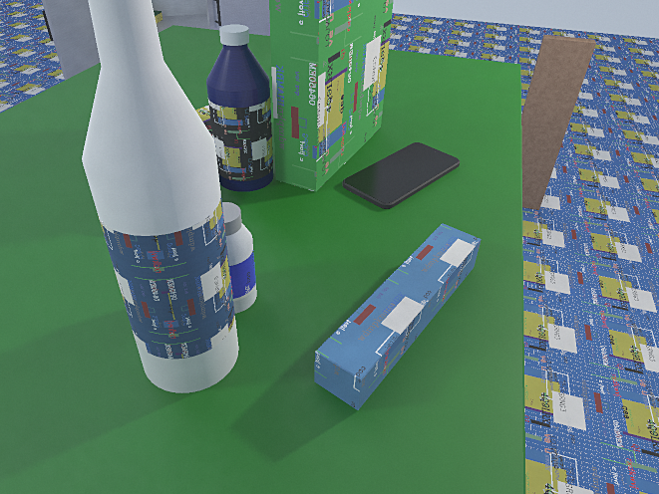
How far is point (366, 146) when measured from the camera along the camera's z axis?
2.296 ft

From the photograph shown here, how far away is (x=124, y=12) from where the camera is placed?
0.236 metres

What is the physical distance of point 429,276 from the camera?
1.446 ft

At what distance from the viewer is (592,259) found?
193.4cm

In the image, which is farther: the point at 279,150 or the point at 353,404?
the point at 279,150

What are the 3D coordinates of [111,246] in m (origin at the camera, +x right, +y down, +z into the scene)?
(-0.134, 0.000, 0.308)

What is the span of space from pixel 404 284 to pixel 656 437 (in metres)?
1.312

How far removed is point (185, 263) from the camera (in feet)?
1.020

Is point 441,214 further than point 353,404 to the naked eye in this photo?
Yes

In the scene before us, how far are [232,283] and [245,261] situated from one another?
0.074ft

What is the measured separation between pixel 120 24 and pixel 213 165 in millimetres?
91

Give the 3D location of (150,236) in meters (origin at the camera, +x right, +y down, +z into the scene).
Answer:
(-0.104, -0.006, 0.291)

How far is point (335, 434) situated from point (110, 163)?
235mm

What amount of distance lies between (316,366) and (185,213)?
159 millimetres

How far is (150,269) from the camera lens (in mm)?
306

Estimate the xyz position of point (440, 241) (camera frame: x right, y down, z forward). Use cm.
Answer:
(10.3, -0.5, 47.9)

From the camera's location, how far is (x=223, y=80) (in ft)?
1.718

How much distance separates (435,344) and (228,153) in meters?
0.310

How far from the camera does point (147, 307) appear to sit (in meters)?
0.329

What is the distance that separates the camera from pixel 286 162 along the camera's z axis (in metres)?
0.601
